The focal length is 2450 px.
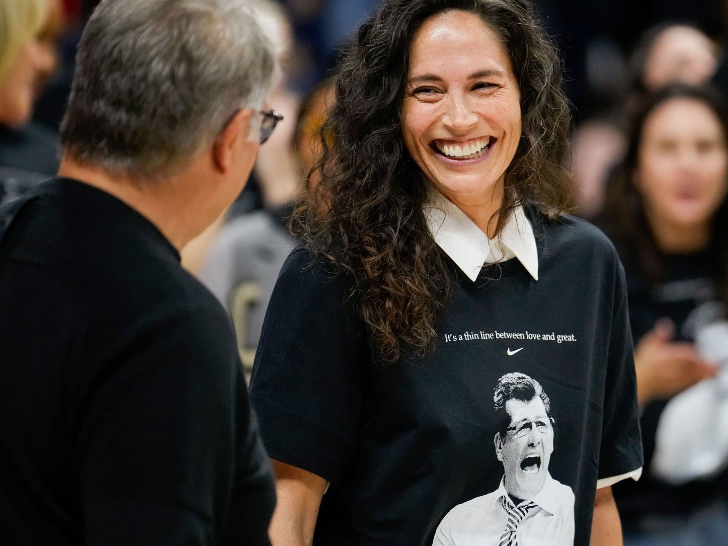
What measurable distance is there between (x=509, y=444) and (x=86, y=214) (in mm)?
1043

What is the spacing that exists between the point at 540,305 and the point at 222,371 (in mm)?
1179

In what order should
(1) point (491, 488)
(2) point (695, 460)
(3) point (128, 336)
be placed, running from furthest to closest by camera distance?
(2) point (695, 460), (1) point (491, 488), (3) point (128, 336)

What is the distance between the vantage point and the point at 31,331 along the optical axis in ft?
8.81

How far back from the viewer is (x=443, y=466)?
358 centimetres

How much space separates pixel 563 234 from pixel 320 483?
26.5 inches

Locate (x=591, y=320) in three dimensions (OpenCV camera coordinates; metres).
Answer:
(0.36, 0.08, 3.91)

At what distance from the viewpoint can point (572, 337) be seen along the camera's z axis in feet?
12.6

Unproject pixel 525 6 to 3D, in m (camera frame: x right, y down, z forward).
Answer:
(0.27, -0.44, 4.03)

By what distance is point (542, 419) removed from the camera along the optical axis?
3.68 meters

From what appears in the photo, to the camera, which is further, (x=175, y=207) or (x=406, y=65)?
(x=406, y=65)

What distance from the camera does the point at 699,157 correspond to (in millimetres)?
6474

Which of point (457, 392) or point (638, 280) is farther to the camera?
point (638, 280)

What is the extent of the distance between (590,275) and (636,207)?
259 centimetres

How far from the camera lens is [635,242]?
6.42 meters

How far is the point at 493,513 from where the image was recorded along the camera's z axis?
3.64 m

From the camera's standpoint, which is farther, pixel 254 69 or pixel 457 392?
pixel 457 392

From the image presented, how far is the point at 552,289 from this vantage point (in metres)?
3.90

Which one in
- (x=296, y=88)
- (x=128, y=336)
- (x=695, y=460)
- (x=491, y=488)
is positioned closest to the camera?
(x=128, y=336)

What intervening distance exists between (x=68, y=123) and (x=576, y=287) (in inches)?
49.7

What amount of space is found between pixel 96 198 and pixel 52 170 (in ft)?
11.5

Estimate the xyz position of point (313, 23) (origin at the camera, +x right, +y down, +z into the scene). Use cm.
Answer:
(-27, -132, 1303)

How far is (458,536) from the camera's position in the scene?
143 inches
